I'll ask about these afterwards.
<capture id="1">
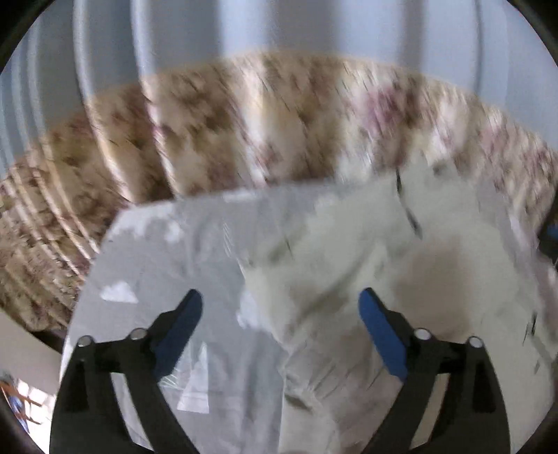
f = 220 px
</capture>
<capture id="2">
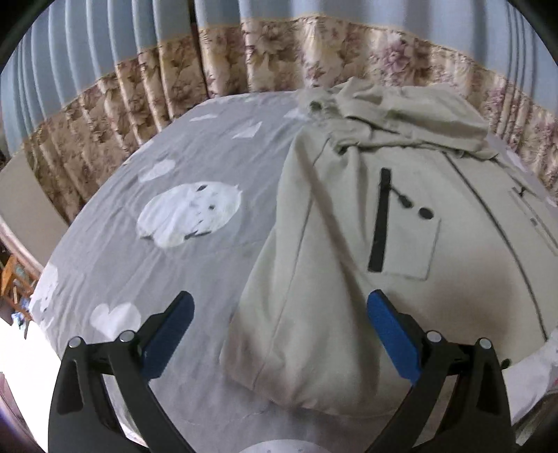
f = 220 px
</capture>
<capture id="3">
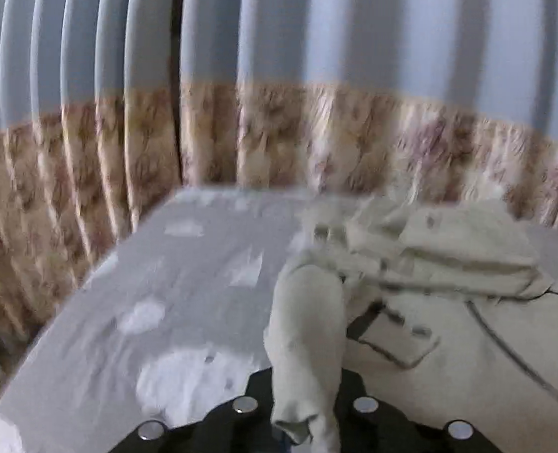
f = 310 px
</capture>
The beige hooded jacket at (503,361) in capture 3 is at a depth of 25.3 cm.
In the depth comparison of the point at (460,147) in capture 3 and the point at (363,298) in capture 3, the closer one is the point at (363,298) in capture 3.
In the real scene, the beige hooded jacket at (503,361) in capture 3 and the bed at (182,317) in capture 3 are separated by 37.6 cm, point to point.
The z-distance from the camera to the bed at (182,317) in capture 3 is 33.3 cm.
